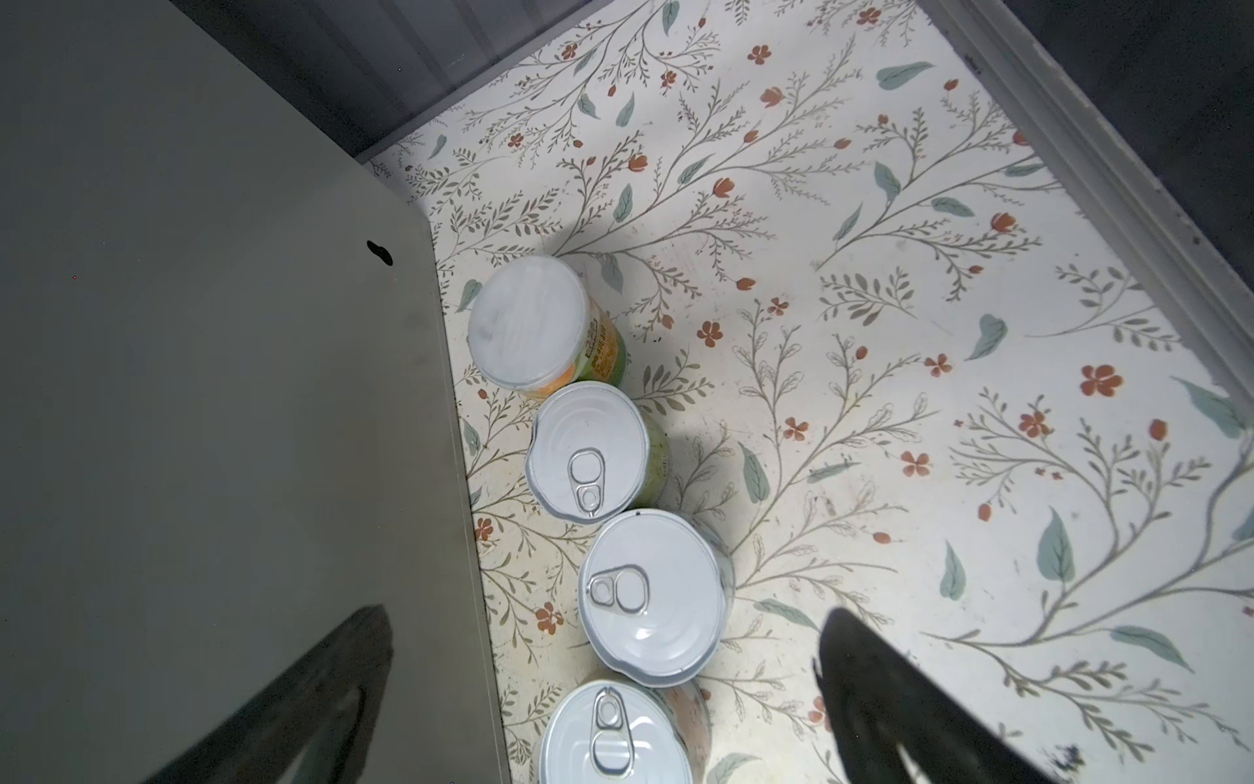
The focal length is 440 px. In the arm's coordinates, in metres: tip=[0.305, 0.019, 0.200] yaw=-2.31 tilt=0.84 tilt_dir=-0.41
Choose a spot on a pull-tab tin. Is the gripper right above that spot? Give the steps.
Pull-tab tin: pixel (652, 593)
Where the gripper would land: (693, 577)
Gap right in the picture ≈ -0.021 m
Gap up in the picture ≈ -0.007 m
Picture right, in the arm's axes = (cos(yaw), sin(yaw)) = (cos(-2.31), sin(-2.31)) = (-0.674, -0.739)
Picture up, in the arm's axes = (-sin(yaw), cos(yaw)) = (0.739, -0.674)
Move = gap right * picture right + gap up * picture up = -0.021 * (-0.674, -0.739) + (-0.007) * (0.739, -0.674) = (0.009, 0.020) m
Target = tip + move = (0.305, 0.019) + (0.009, 0.020) = (0.314, 0.039) m
Distance to move = sqrt(0.009^2 + 0.020^2) = 0.022 m
Lined up (within 0.02 m)? 0.022 >= 0.02, so no
